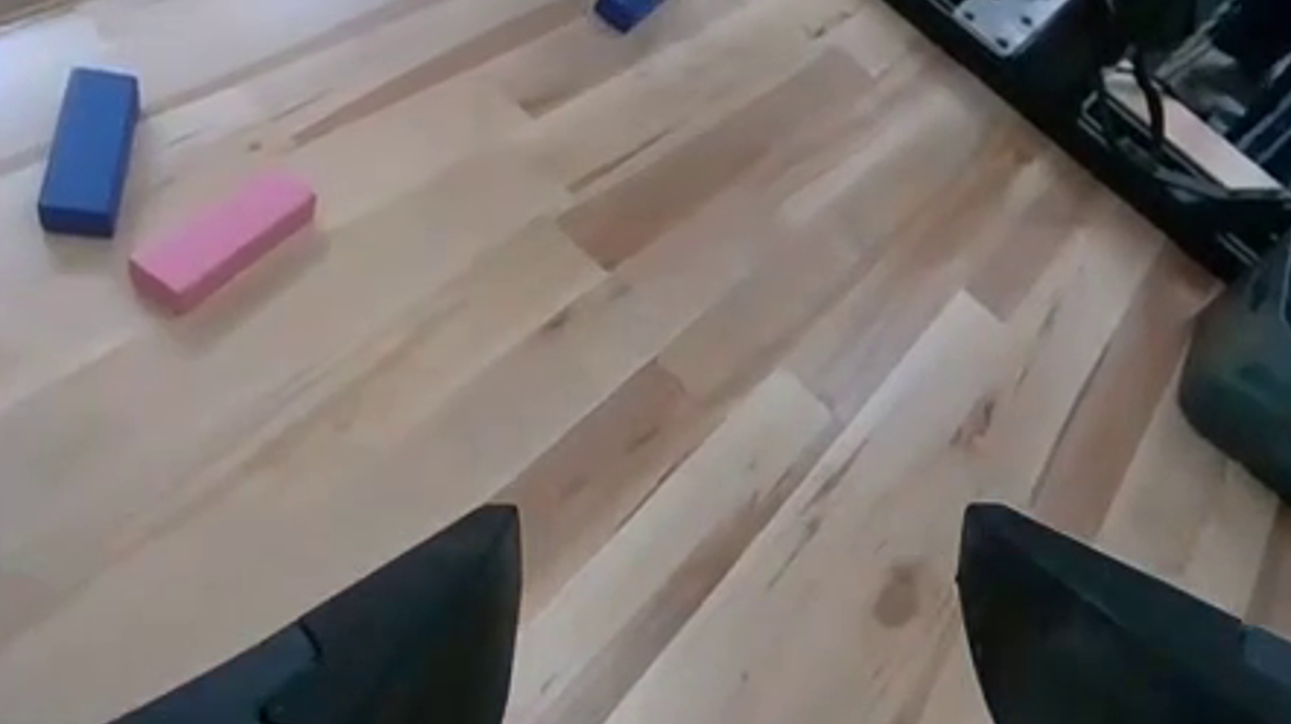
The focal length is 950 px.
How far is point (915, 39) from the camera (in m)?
0.680
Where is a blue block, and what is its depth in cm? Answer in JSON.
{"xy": [89, 159], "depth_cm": 36.4}
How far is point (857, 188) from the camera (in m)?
0.560
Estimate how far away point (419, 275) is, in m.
0.410
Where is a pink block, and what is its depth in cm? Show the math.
Pixel: (185, 264)
Edge pixels: (140, 293), (310, 191)
Apparent size = √((310 - 140)² + (293 - 191)²) = 198 px
Real size ≈ 7.8 cm
Distance from the camera = focal length · real size / apparent size = 950 · 7.8 / 198 = 37.4 cm
